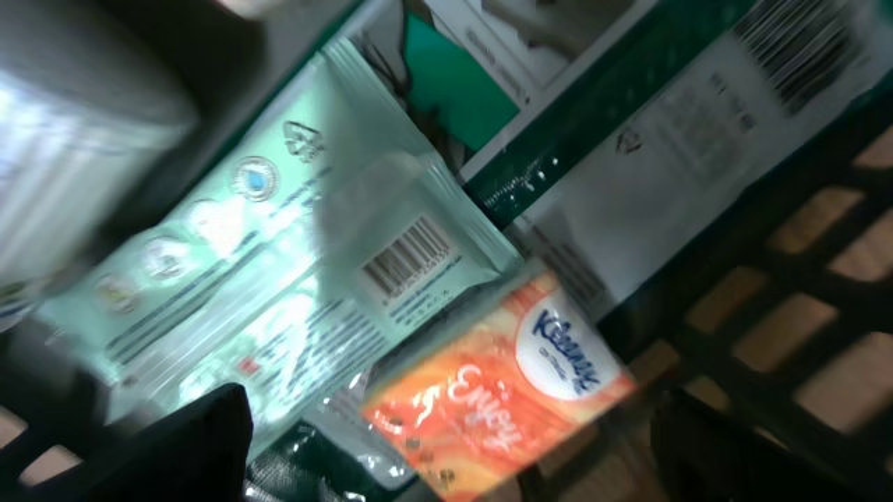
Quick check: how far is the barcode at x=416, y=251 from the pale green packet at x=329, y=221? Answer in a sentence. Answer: As the crow flies, the barcode at x=416, y=251 to the pale green packet at x=329, y=221 is 27 mm.
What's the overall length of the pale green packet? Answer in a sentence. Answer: The length of the pale green packet is about 122 mm.
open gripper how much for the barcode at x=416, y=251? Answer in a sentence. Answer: For the barcode at x=416, y=251, the width is 13 mm.
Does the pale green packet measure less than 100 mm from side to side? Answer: Yes.
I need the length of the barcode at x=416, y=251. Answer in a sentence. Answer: The estimate for the length of the barcode at x=416, y=251 is 24 mm.
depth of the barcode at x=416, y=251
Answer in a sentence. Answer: The picture puts the barcode at x=416, y=251 at a depth of 135 mm.
